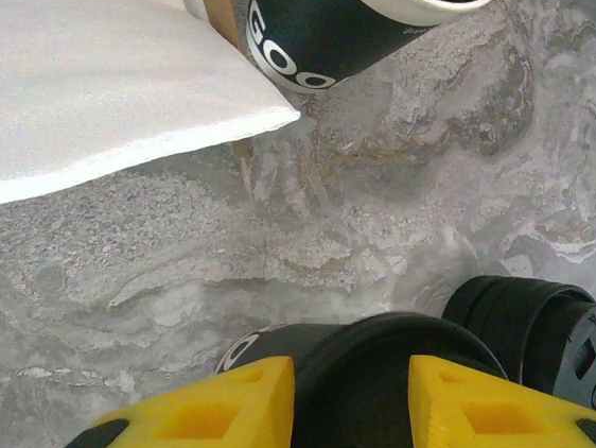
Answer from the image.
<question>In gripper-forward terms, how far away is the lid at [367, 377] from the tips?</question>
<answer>0.7 cm</answer>
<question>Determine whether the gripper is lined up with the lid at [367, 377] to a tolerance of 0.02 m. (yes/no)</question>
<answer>Yes</answer>
